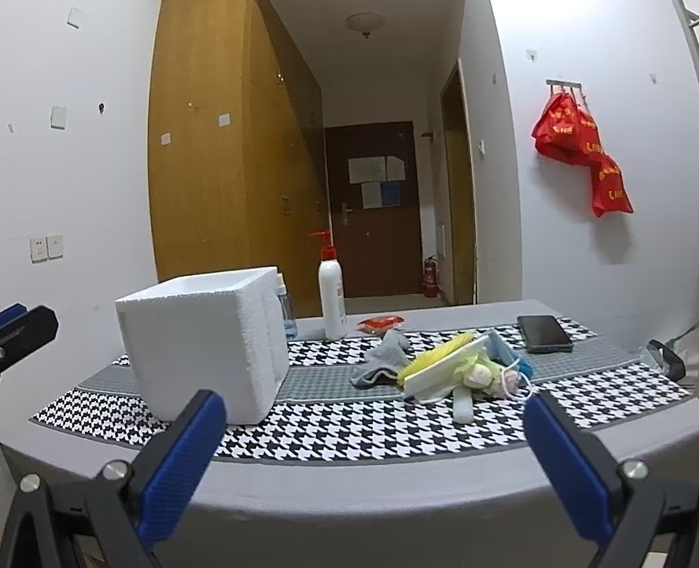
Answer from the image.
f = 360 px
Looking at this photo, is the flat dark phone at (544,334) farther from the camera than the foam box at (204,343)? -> Yes
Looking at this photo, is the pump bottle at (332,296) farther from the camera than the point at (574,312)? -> No
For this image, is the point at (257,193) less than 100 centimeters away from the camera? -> No
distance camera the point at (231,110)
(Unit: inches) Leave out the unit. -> 62.6
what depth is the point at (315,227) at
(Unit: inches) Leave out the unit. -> 133.7
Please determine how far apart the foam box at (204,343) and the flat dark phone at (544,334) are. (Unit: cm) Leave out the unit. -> 51.5
